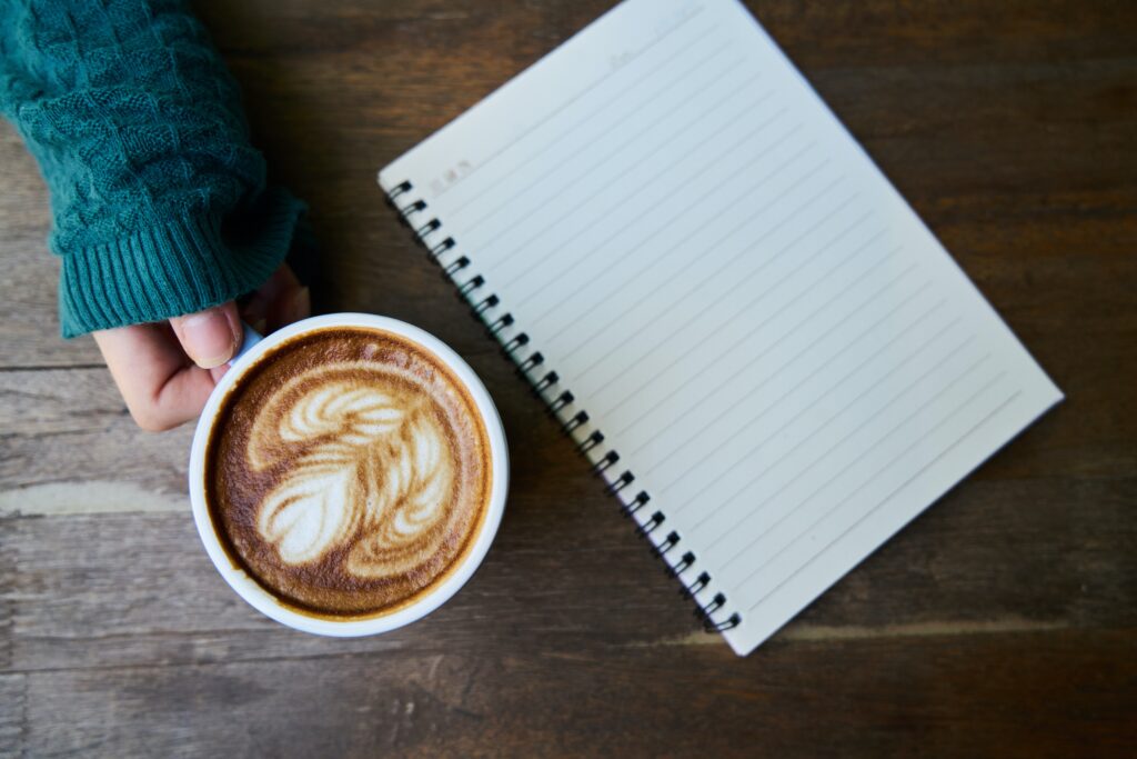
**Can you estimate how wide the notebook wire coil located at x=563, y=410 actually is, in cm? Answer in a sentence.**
Width-wise, the notebook wire coil located at x=563, y=410 comes in at 1.0 cm.

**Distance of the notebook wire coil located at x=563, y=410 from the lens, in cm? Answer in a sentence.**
The estimated depth of the notebook wire coil located at x=563, y=410 from the camera is 37.8 cm.

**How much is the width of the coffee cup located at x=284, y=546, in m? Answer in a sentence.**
The physical width of the coffee cup located at x=284, y=546 comes out to 0.100 m.

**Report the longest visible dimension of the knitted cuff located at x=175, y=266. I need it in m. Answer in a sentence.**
From one end to the other, the knitted cuff located at x=175, y=266 is roughly 0.081 m.

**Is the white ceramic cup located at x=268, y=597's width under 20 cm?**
yes

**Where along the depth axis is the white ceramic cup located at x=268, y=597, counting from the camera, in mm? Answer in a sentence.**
The white ceramic cup located at x=268, y=597 has a depth from the camera of 314 mm.

